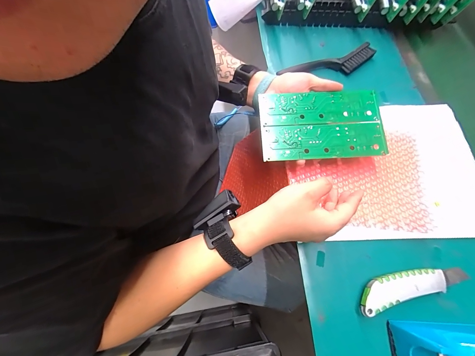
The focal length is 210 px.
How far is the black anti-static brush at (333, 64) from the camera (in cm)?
45.1
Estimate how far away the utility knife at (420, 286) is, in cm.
29.3
